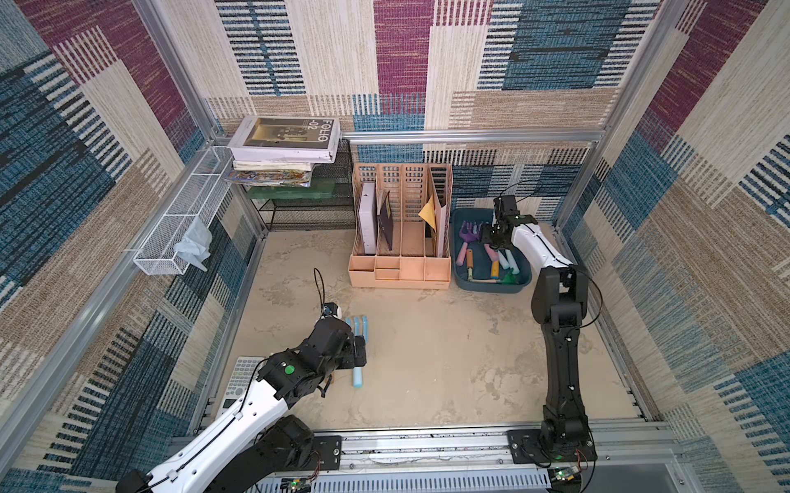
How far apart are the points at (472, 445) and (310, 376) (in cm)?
48.3
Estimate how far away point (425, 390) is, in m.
0.849
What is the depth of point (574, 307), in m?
0.647
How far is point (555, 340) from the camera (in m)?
0.658
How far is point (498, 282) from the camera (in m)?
1.047
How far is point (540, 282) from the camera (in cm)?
64.9
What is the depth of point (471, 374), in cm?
87.1
